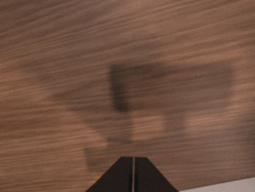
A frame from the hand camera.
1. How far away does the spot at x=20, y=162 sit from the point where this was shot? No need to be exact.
0.14 m, roughly.
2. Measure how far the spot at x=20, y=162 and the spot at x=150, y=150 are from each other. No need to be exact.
My estimate is 0.11 m.
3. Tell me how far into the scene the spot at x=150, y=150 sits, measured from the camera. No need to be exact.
Depth: 0.12 m.
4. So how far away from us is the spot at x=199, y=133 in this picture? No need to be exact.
Depth: 0.11 m.
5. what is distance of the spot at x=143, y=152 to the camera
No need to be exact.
I'd estimate 0.12 m.
